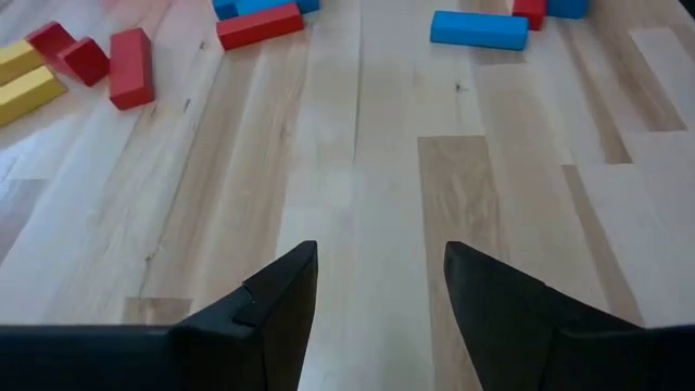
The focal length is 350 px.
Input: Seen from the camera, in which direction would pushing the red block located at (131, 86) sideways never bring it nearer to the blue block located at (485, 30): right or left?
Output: Left
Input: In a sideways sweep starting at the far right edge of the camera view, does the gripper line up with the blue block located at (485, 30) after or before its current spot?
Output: Before
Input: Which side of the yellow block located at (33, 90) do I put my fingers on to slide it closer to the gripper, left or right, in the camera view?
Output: Left
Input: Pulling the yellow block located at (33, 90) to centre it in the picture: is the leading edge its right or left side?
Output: Right
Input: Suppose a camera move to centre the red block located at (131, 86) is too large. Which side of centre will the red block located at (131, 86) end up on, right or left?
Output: Right
